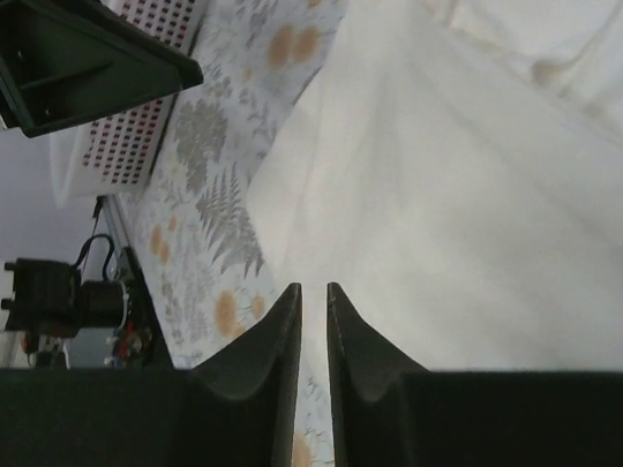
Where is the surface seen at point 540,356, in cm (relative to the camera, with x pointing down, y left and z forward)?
(5.0, -9.3, 18.1)

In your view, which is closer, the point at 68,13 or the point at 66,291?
the point at 68,13

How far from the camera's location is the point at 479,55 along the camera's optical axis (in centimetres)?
21.8

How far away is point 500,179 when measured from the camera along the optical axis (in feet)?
0.659

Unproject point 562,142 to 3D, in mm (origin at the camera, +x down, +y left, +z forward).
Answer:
(-37, -102, 181)

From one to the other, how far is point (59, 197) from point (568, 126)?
1.901ft

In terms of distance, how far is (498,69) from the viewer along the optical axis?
20.8 centimetres

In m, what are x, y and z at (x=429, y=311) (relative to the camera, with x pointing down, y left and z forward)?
(0.039, -0.059, 0.224)

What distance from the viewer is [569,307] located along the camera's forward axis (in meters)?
0.174

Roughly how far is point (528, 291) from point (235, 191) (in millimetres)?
291

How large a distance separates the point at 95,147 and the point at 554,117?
20.09 inches

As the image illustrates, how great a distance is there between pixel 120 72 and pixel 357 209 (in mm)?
150

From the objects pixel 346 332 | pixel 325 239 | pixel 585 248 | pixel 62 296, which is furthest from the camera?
pixel 62 296

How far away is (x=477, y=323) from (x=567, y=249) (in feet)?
0.167

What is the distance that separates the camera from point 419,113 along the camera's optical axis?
0.244 metres

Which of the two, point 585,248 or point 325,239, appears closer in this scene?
point 585,248

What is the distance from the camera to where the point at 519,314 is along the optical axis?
0.618ft

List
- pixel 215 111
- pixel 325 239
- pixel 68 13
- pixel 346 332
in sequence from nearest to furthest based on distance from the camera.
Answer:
pixel 346 332
pixel 68 13
pixel 325 239
pixel 215 111

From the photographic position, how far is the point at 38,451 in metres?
0.031

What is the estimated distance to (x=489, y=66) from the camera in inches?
8.36

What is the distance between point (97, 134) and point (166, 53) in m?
0.342

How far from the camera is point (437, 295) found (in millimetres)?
221

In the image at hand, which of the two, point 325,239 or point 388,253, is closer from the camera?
point 388,253
